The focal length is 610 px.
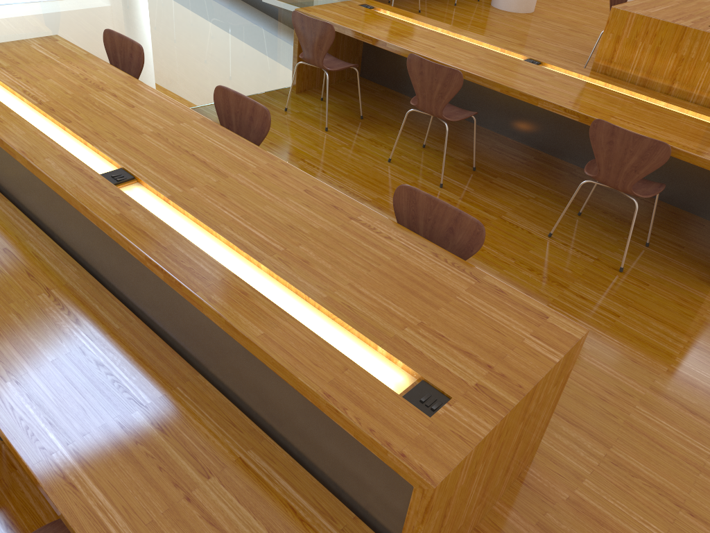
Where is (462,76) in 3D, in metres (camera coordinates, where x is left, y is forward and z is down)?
(-0.58, 3.31, -1.02)

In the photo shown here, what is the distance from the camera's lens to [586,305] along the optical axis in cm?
289

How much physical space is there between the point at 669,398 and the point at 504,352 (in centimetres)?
118

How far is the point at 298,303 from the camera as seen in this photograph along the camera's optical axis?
178 centimetres

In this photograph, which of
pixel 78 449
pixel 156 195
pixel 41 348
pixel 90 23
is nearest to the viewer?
pixel 78 449

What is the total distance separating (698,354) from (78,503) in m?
2.48

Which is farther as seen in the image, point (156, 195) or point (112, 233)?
point (156, 195)

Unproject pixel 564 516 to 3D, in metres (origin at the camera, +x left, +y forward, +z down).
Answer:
(-0.67, 1.97, 0.80)

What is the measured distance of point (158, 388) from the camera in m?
1.85

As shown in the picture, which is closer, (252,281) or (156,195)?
(252,281)

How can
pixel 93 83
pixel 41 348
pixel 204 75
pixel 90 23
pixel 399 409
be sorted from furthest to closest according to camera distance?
pixel 204 75 → pixel 90 23 → pixel 93 83 → pixel 41 348 → pixel 399 409

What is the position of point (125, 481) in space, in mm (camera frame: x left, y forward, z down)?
(592, 1588, 556)

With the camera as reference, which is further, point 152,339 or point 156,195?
point 156,195

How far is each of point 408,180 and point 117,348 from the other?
2.20 meters

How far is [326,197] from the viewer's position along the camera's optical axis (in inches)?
88.6

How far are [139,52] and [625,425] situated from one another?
283 centimetres

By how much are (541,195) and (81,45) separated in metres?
2.85

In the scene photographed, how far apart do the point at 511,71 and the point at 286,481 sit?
2908 millimetres

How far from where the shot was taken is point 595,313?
2.84 meters

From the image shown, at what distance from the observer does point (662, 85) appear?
3.63 metres

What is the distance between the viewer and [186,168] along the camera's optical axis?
2314 millimetres

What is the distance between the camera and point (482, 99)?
14.5ft

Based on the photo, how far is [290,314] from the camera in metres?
1.74
